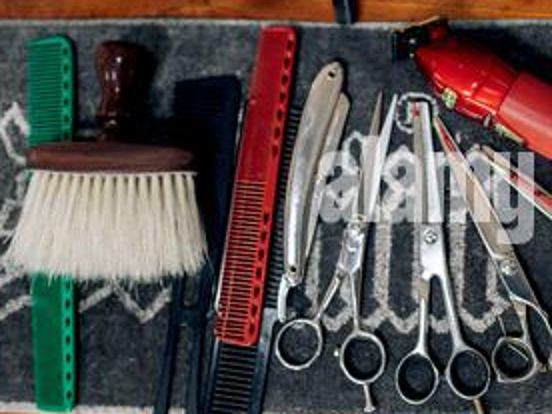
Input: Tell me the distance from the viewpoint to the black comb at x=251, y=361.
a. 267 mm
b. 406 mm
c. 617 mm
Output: c
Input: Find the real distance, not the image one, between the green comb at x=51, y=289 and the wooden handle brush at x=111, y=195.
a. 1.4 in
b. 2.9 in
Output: b
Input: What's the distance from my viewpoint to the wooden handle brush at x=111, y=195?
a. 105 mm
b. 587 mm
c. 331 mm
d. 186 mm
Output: b
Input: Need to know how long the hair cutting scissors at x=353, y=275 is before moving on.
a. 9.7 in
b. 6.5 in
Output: b
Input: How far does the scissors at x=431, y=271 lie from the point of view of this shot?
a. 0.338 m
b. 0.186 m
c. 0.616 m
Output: c
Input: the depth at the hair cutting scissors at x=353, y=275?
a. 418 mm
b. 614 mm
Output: b
